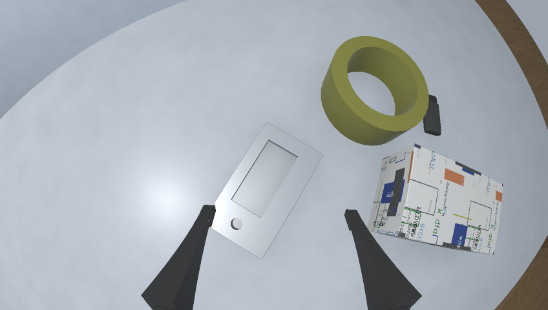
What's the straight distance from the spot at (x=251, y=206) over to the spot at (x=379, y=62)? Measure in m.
0.200 m.

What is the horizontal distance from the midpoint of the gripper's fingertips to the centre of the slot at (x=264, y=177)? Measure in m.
0.030 m.

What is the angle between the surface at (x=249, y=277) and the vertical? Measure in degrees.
90 degrees.

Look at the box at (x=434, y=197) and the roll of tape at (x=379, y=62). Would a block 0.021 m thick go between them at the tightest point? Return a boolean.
False

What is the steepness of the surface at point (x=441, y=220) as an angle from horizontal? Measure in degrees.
0 degrees.

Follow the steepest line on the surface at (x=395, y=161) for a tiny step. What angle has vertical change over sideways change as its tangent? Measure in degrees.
90 degrees.

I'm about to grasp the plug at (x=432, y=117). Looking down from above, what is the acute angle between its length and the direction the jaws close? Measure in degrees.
83 degrees.

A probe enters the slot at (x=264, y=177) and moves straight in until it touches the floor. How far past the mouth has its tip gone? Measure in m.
0.005 m.

